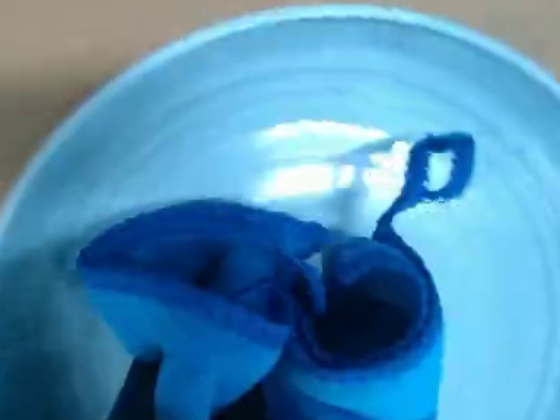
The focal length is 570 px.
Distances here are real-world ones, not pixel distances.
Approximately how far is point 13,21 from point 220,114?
6.5 centimetres

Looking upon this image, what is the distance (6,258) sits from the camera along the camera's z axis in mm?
143

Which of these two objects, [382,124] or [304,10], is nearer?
[304,10]

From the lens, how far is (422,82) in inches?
6.39

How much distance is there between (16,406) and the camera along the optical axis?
0.503 ft

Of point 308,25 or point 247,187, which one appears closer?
point 308,25

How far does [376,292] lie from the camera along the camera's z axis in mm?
156

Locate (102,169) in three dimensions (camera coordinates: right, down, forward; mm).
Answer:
(-48, -11, 150)

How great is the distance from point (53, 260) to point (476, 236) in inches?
5.02

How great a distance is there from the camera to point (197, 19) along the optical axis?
0.163 m

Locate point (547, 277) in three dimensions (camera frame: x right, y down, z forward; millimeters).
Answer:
(83, 21, 183)

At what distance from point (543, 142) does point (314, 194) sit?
0.067m

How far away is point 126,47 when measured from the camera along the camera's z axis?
16.0 centimetres

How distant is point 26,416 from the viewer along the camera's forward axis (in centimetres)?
15.6

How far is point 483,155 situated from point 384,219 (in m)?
0.035

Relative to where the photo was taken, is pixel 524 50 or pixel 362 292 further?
pixel 524 50

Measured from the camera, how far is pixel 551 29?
0.182 metres

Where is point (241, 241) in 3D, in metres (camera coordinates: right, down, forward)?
(-0.011, 0.009, 0.155)

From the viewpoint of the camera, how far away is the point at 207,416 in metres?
0.118

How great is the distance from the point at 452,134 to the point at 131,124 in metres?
0.093

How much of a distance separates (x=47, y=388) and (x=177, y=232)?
0.062m
